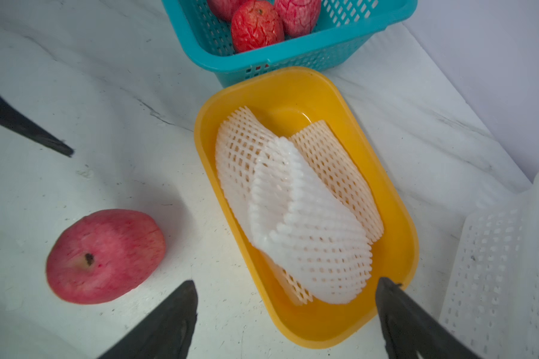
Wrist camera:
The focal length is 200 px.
Which vertical adjustment, up or down in the camera picture, aims the jaws straight at the teal basket seen at [348, 13]? up
left or right to line up w/ the white lattice basket seen at [512, 240]? right
Side of the teal basket seen at [348, 13] with respect to the end effector: left or right? right
how far ahead of the gripper tips is the teal basket seen at [348, 13] along its axis 0.299 metres
How much higher or lower than the tool line is the smooth yellow plastic tray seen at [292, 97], as seen by the wrist camera? up: 0.055 metres
How far do the fingertips need to slide left or right to match up with the smooth yellow plastic tray? right: 0.009 metres
